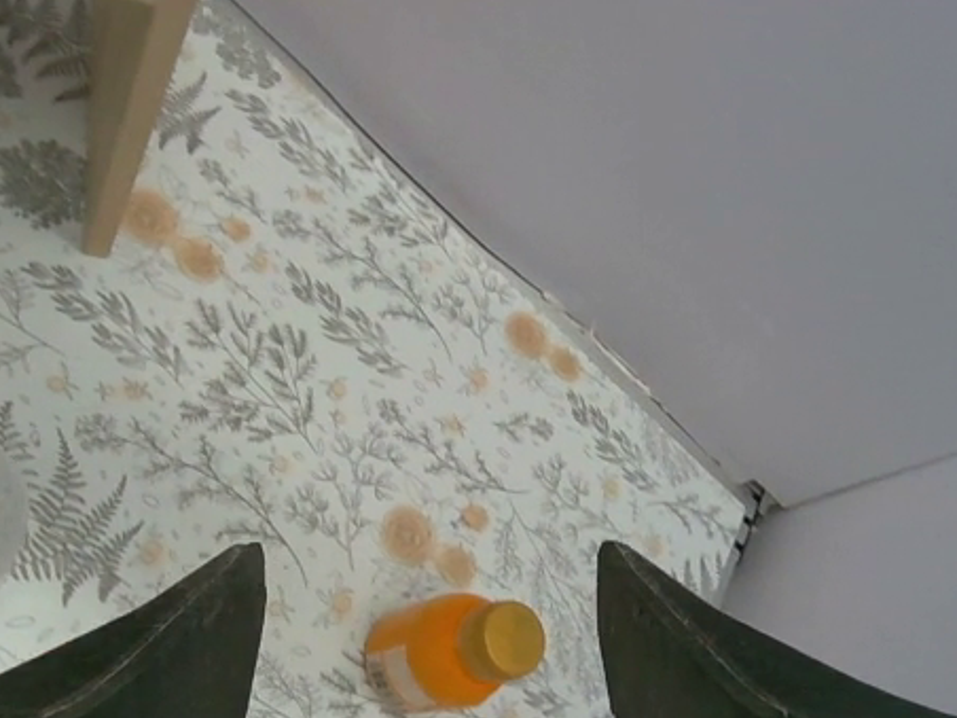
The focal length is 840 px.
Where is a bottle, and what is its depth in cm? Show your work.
Location: (447, 649)
Opposite edges: (437, 597), (473, 706)
Size in pixels = sqrt((473 - 437)^2 + (706 - 597)^2) = 115 px
Real size ≈ 6.1 cm
Distance = focal length * real size / size in pixels = 840 * 6.1 / 115 = 44.6 cm
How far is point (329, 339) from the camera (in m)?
0.563
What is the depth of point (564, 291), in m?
0.683
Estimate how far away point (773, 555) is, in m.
0.707
